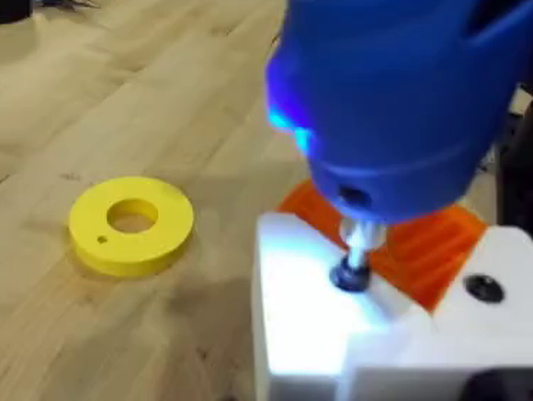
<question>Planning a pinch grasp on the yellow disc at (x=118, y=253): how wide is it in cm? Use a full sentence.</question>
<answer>The true width of the yellow disc at (x=118, y=253) is 8.5 cm.</answer>
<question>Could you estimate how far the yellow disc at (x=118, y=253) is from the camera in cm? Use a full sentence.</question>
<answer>From the lens, the yellow disc at (x=118, y=253) is about 34.6 cm away.</answer>
